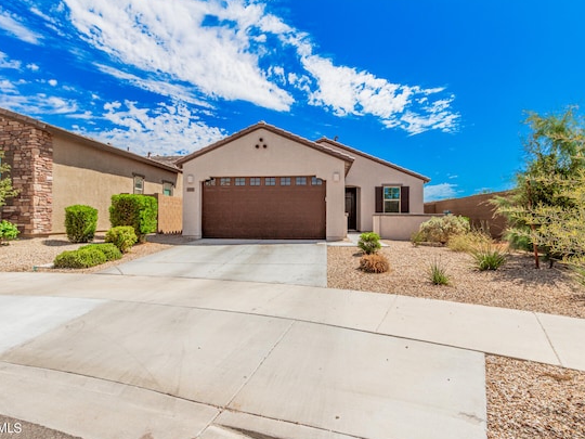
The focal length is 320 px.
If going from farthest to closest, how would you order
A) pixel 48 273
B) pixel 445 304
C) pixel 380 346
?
1. pixel 48 273
2. pixel 445 304
3. pixel 380 346

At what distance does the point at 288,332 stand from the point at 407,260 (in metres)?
6.03

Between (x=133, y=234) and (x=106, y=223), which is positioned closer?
(x=133, y=234)

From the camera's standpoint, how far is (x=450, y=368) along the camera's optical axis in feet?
11.2

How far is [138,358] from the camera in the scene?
11.8 feet

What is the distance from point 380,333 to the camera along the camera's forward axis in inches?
168

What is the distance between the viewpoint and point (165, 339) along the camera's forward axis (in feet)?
13.3

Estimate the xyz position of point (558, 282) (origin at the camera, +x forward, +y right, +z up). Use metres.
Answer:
(6.92, 5.73, -1.35)

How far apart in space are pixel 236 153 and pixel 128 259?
6.26 metres

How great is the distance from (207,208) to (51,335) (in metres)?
10.1

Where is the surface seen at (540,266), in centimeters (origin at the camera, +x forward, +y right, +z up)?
(838, 646, -121)

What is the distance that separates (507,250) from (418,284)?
5657 millimetres

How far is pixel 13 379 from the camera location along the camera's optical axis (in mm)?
3224

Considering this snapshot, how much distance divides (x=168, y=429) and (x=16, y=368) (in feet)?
7.20

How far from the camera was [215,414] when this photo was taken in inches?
105

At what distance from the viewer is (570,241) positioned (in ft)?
12.8

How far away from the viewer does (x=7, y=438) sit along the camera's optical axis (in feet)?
7.96

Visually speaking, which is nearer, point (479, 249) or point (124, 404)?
point (124, 404)

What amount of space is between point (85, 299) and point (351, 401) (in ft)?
16.4

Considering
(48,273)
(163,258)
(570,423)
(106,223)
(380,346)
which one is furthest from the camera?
(106,223)

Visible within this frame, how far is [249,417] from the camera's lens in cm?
263

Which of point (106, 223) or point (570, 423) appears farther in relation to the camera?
point (106, 223)

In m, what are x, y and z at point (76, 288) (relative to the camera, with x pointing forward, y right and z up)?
(6.37, -4.28, -1.37)
